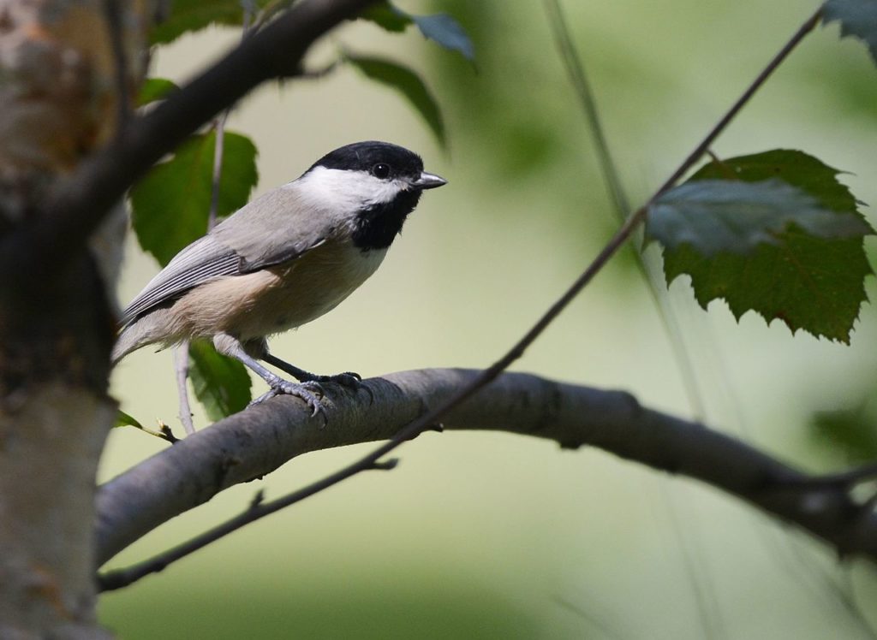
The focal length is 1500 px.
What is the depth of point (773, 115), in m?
0.409
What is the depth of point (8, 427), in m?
0.180
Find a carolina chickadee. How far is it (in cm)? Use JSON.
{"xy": [283, 262], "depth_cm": 33.5}
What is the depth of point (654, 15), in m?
0.426
